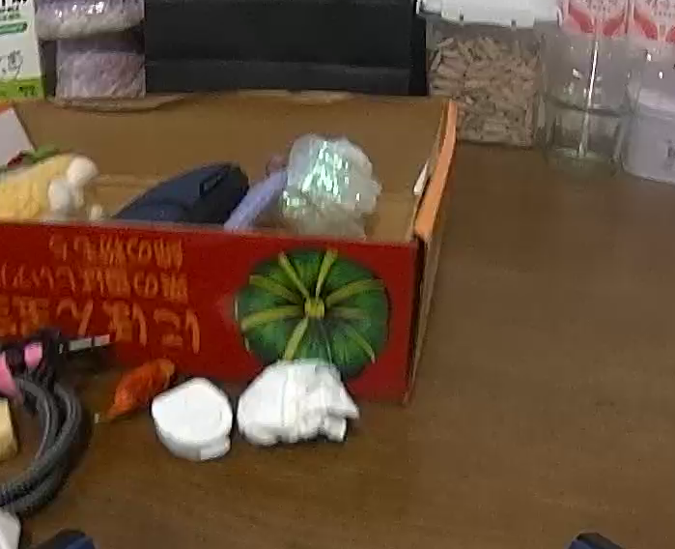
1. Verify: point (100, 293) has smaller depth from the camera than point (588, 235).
yes
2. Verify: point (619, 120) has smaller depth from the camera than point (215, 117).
no
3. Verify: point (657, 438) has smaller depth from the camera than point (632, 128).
yes
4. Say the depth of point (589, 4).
588 millimeters
